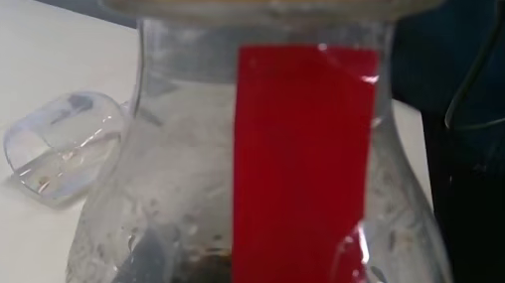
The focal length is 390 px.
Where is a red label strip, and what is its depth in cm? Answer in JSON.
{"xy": [299, 234], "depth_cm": 6.7}
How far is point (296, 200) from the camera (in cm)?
6.9
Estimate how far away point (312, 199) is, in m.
0.07
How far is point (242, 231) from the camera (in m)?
0.07
